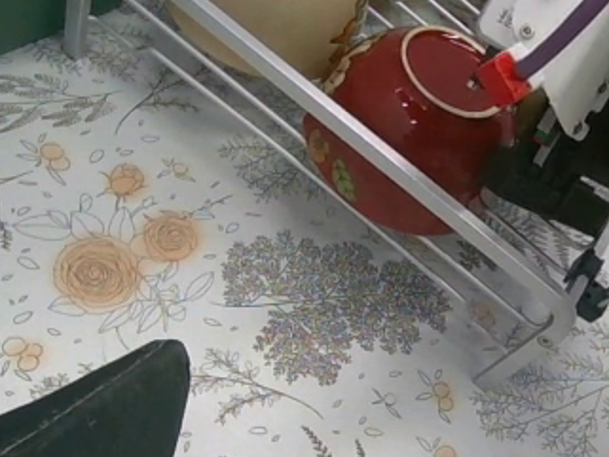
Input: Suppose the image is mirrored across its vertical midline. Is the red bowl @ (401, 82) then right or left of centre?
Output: left
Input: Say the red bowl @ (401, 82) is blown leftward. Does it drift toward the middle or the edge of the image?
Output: the middle
